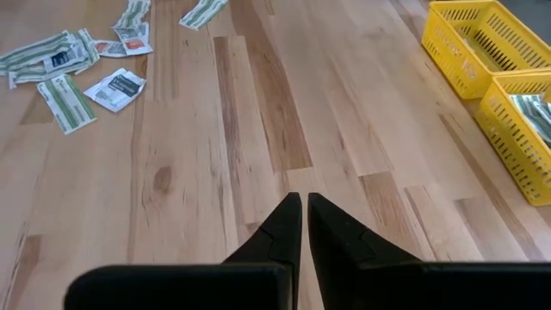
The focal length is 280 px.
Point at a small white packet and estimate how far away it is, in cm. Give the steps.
Location: (114, 93)
Edges: (99, 103), (137, 76)
Apparent size = sqrt((137 - 99)**2 + (103 - 76)**2) = 47 px
Real size ~ 5.5 cm
Depth = focal length * real size / apparent size = 280 * 5.5 / 47 = 32.8 cm
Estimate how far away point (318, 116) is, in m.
0.333
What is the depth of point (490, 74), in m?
0.313
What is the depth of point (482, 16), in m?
0.415
